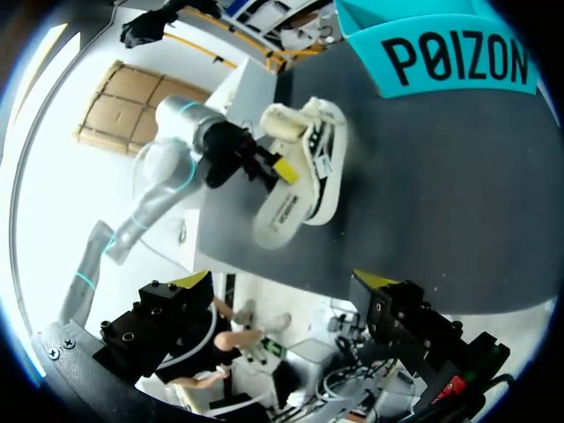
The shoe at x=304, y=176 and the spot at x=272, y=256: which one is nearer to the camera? The shoe at x=304, y=176
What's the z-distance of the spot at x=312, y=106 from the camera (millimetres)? 296 mm
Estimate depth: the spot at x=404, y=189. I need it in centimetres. 23.4 cm
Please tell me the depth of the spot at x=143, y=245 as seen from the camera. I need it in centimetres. 118.4 cm
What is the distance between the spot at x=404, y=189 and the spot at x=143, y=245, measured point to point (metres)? 1.646 m
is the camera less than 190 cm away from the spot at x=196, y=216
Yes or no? Yes
